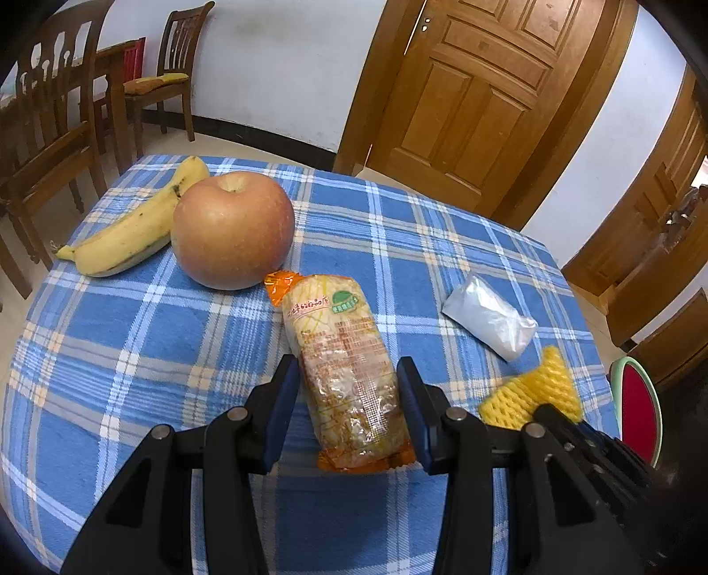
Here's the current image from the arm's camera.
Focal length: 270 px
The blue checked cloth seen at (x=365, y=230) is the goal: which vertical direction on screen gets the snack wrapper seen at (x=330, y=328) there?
Up

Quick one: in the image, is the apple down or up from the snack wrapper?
Up

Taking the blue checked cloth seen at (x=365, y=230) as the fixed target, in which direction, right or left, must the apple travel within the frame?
Right

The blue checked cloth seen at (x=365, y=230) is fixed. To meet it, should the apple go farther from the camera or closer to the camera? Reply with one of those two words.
Farther

